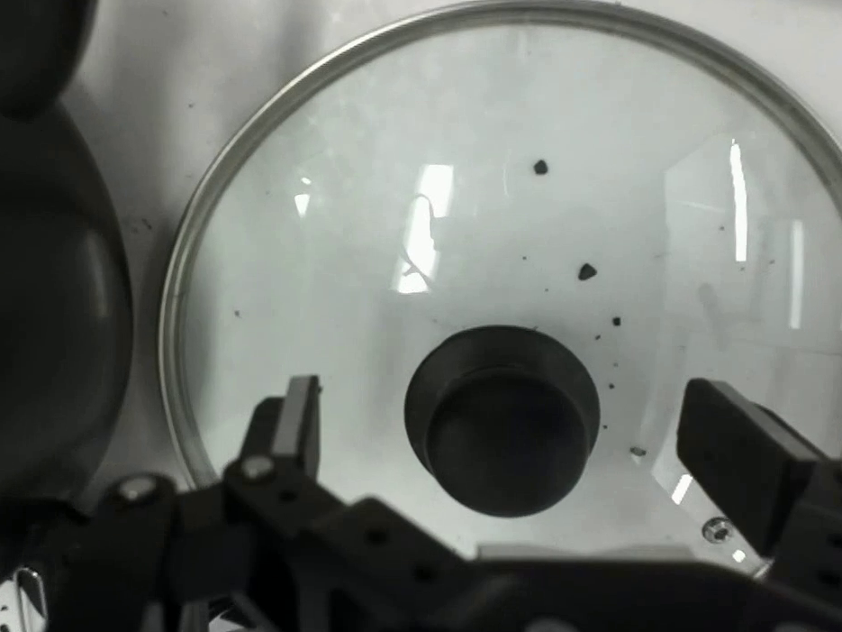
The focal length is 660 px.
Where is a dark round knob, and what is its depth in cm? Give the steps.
Location: (502, 404)
Endpoints: (436, 349), (573, 486)
Size in the image = sqrt((573 - 436)**2 + (486 - 349)**2) = 194 px
True size ~ 6.3 cm
Distance = focal length * true size / size in the image = 660 * 6.3 / 194 = 21.4 cm
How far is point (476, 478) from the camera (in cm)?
20.3
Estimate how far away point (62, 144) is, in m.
0.205
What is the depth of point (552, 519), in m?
0.258
